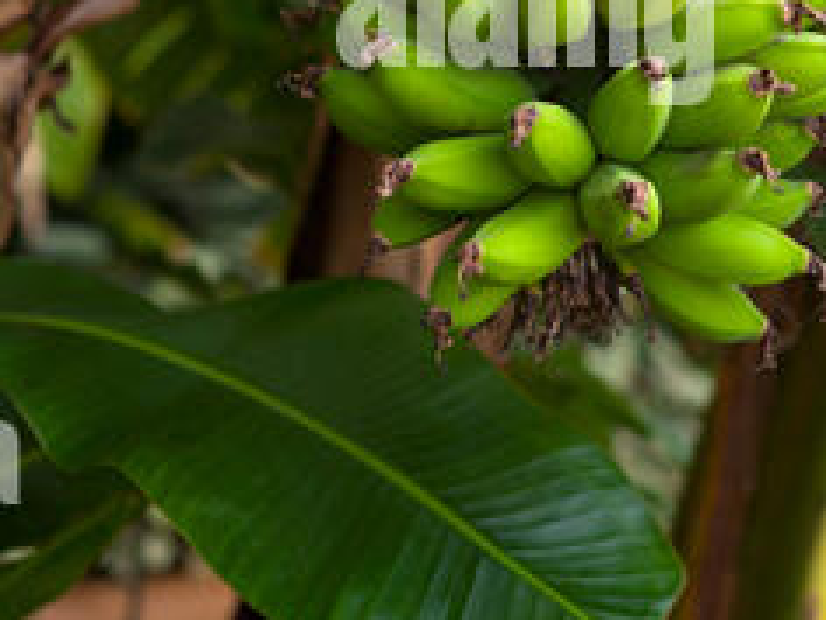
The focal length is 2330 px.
A straight line from the green banana at (x=442, y=92) to the spot at (x=274, y=481) would be 0.30 m long.
The estimated depth of the green banana at (x=442, y=92) from the camera is 1.18 m.
Taking depth into account, the spot at (x=208, y=509) and the spot at (x=547, y=313) are 0.24 m apart.
Along the camera's viewing axis, the spot at (x=274, y=481) is 1.35 m out.
Along the camera's viewing axis, the spot at (x=516, y=432) is 1.40 m out.
The camera is separated from the spot at (x=547, y=313) by 1.22 m.
From where the picture was taken, the spot at (x=208, y=509) is about 1.30 m away.
